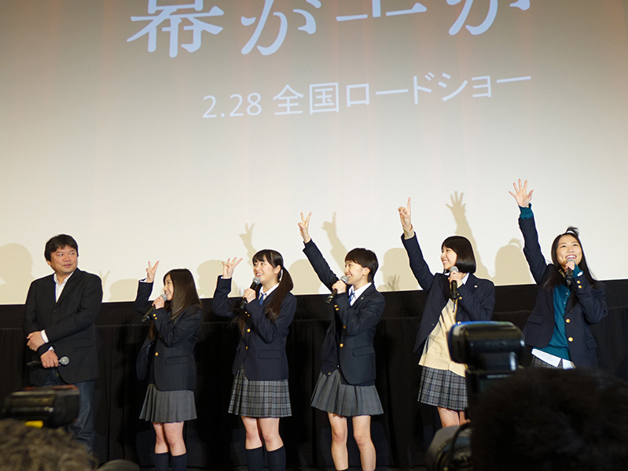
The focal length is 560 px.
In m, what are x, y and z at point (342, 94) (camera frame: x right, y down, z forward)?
(0.19, -0.92, 3.69)

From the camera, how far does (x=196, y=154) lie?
12.3ft

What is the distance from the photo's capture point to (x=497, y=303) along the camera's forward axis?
3472 mm

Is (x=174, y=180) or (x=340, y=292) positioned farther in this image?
(x=174, y=180)

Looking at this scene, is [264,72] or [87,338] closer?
[87,338]

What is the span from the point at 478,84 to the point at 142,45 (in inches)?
89.3

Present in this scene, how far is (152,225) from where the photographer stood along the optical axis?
3.71 meters

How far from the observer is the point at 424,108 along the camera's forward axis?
3.61 m

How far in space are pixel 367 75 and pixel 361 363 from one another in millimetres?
1868

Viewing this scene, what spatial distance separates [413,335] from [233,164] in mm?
1591

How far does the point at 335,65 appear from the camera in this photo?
146 inches

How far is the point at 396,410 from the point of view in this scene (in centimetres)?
344

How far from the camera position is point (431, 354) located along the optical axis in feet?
9.65

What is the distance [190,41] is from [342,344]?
232 cm

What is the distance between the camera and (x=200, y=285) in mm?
3649

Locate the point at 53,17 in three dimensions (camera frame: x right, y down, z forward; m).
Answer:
(-1.85, -1.54, 4.00)

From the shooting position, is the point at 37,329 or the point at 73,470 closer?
the point at 73,470

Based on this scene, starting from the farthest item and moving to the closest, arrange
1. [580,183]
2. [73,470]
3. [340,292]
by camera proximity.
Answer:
[580,183] > [340,292] > [73,470]

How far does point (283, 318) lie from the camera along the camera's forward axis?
9.89ft

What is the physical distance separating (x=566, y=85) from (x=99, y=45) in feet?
10.2

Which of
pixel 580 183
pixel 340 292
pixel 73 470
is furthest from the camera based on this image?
pixel 580 183

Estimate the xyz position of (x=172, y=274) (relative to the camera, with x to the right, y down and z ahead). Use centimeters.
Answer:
(-80, 22, 319)

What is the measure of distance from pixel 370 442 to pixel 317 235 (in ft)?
4.23
